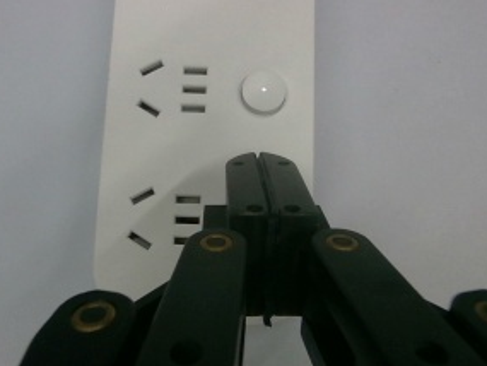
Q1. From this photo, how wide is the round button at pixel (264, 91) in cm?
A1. 1.5 centimeters

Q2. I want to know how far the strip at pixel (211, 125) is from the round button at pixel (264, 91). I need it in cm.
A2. 2.1 centimeters

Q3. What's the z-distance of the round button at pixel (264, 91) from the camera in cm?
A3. 12.3 centimeters

